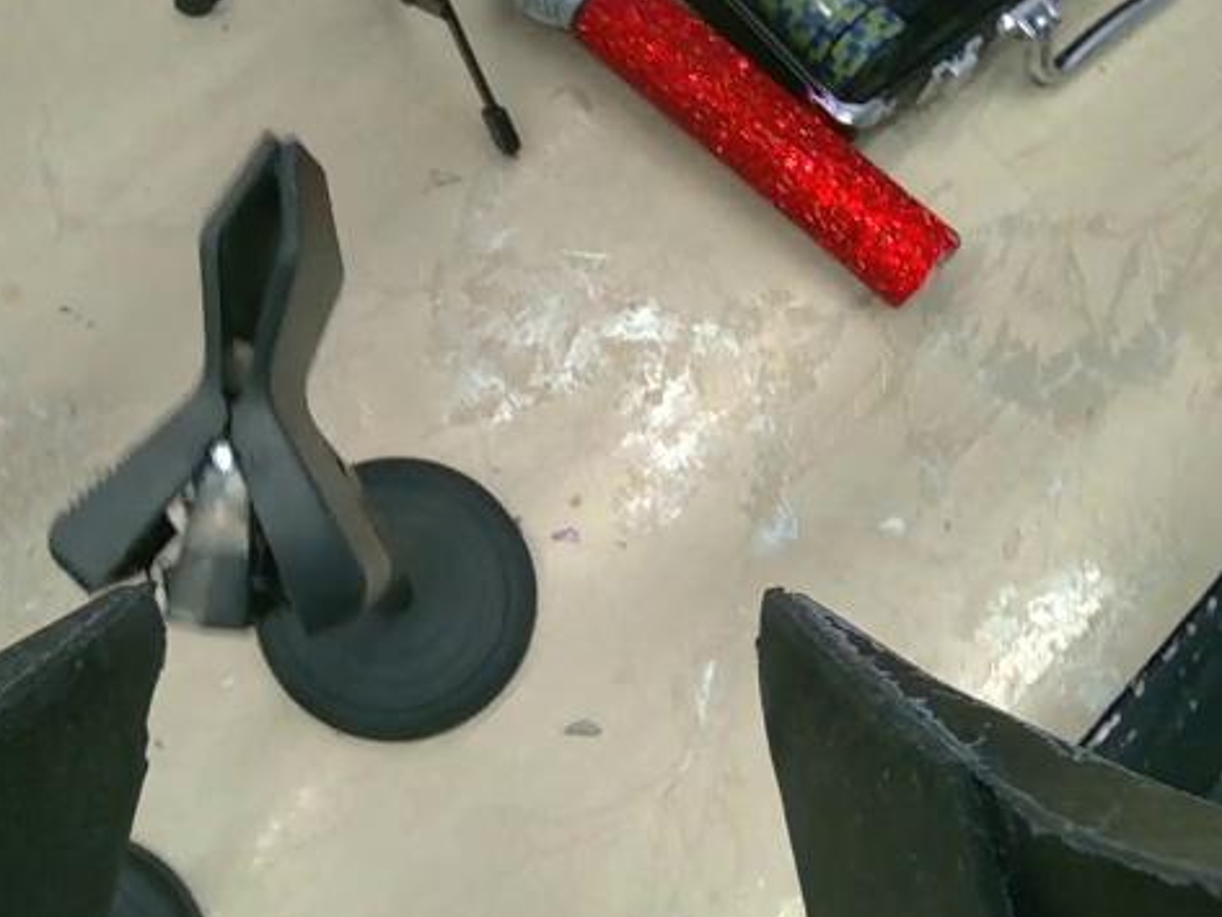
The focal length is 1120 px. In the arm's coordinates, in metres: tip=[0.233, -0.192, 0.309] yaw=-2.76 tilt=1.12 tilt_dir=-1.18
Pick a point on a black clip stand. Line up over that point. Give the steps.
Black clip stand: pixel (270, 348)
Where the gripper would land: (499, 697)
Offset right in the image ≈ -0.031 m
Offset up in the image ≈ 0.041 m
Image right, in the arm's axes = (cos(yaw), sin(yaw)) = (cos(-2.76), sin(-2.76)) = (-0.928, -0.372)
Image up, in the arm's axes = (-sin(yaw), cos(yaw)) = (0.372, -0.928)
Move = offset right × image right + offset up × image up = -0.031 × (-0.928, -0.372) + 0.041 × (0.372, -0.928) = (0.044, -0.027) m
New position = tip + move = (0.233, -0.192) + (0.044, -0.027) = (0.277, -0.219) m
Distance to move = √(0.044² + (-0.027)²) = 0.052 m
Lined up before moving (within 0.02 m)? 0.052 ≥ 0.02, so no
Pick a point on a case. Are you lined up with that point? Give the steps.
Case: pixel (806, 71)
Where the gripper would land: (499, 697)
Offset right in the image ≈ 0.126 m
Offset up in the image ≈ 0.249 m
Image right, in the arm's axes = (cos(yaw), sin(yaw)) = (cos(-2.76), sin(-2.76)) = (-0.928, -0.372)
Image up, in the arm's axes = (-sin(yaw), cos(yaw)) = (0.372, -0.928)
Move = offset right × image right + offset up × image up = 0.126 × (-0.928, -0.372) + 0.249 × (0.372, -0.928) = (-0.024, -0.278) m
New position = tip + move = (0.233, -0.192) + (-0.024, -0.278) = (0.209, -0.470) m
Distance to move = √((-0.024)² + (-0.278)²) = 0.279 m
Lined up (within 0.02 m)? 0.279 ≥ 0.02, so no
